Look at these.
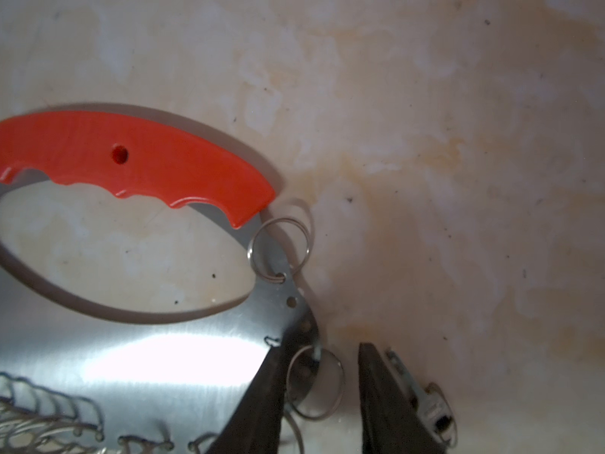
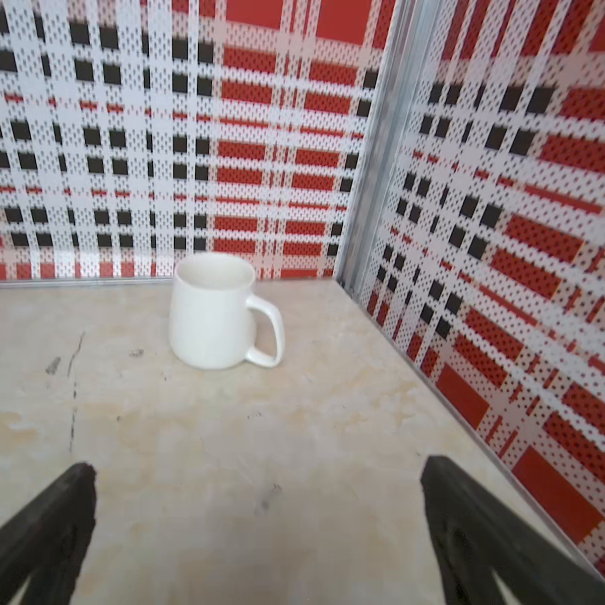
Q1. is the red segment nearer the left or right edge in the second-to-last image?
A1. left

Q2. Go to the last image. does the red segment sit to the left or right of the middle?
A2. right

